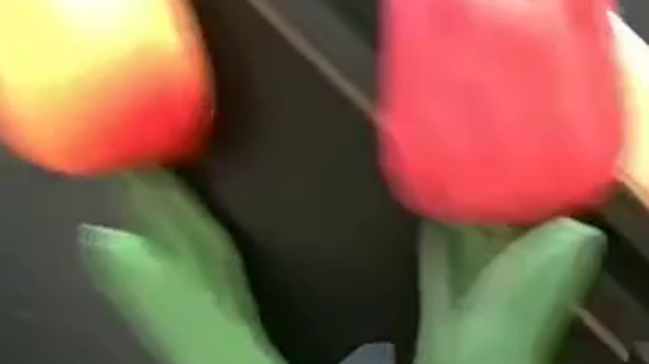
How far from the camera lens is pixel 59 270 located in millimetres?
152

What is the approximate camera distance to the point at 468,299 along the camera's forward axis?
114mm

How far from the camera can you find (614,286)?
114 millimetres

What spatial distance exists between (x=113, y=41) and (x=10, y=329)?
0.071 metres

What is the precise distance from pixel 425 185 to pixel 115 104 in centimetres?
4.9

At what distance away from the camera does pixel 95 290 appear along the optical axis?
151 mm

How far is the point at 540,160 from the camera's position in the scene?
0.086 m

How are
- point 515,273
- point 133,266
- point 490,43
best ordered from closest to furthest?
point 490,43 < point 515,273 < point 133,266

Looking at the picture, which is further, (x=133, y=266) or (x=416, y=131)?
(x=133, y=266)

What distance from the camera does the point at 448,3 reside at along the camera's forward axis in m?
0.087

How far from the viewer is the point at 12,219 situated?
154 mm

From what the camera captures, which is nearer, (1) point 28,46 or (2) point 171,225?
(1) point 28,46

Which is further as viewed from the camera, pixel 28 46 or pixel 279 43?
pixel 279 43

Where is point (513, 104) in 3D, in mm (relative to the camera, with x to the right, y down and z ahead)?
(23, -9, 86)

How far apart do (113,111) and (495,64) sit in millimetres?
58

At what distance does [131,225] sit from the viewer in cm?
15.0

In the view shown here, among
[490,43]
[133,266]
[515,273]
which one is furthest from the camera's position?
[133,266]

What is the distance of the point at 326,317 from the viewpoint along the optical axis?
0.462 ft

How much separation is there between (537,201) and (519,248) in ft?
0.067

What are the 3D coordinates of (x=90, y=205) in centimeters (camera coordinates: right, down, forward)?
(-4.4, 0.5, 15.1)

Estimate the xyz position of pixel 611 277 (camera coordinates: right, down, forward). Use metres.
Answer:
(0.047, 0.015, 0.113)
